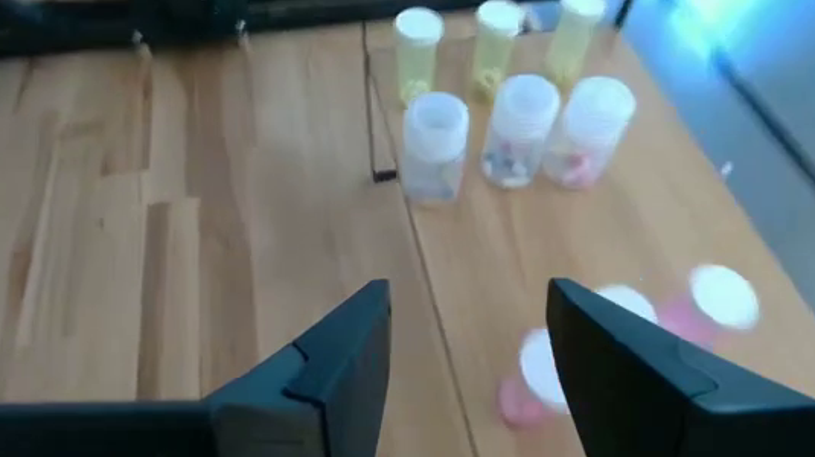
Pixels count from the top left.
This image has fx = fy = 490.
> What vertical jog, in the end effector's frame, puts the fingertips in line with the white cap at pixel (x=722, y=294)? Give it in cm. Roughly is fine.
8 cm down.
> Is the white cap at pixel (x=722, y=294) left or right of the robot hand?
Right.
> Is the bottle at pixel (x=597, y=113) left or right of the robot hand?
Right.
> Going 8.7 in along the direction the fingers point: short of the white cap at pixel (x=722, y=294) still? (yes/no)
No.
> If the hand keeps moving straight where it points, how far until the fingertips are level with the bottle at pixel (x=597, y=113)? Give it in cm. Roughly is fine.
Around 25 cm.
